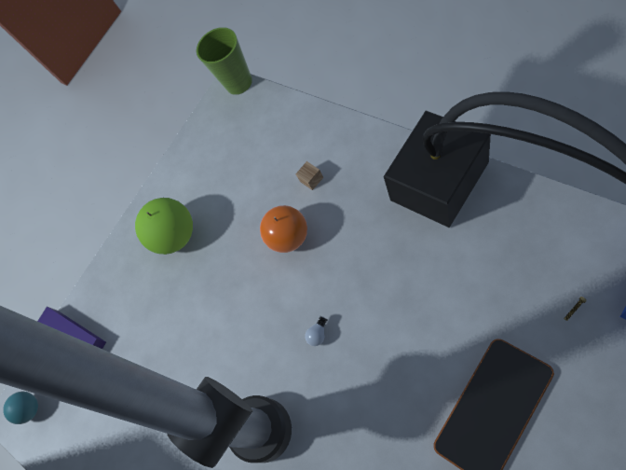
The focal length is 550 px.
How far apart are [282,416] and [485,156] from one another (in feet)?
1.354

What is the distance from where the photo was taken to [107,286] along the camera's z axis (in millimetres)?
829

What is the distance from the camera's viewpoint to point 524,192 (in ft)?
2.370

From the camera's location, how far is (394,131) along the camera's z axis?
0.803 m

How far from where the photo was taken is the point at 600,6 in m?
1.522

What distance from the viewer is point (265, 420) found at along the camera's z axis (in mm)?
640

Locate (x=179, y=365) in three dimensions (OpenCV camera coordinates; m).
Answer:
(-0.186, 0.180, 0.752)

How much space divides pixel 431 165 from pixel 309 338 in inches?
10.35

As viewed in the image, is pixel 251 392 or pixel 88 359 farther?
pixel 251 392

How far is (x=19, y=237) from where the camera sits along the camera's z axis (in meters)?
1.745

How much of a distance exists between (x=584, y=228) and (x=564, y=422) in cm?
23.0

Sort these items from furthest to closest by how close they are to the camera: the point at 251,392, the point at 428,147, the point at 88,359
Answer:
the point at 251,392 → the point at 428,147 → the point at 88,359

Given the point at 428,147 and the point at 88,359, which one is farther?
the point at 428,147

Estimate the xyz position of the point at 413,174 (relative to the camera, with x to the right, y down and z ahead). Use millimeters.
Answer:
(123, -74, 687)

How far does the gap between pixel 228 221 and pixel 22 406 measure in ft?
1.275

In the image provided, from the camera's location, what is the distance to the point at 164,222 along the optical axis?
75.9 centimetres

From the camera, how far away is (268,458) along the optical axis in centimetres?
64.6

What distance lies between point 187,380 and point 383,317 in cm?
27.9

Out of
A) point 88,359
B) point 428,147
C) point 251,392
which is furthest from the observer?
point 251,392

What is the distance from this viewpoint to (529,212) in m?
0.712

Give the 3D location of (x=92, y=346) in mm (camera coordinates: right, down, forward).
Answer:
(-167, 84, 406)

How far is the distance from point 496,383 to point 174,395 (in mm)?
371
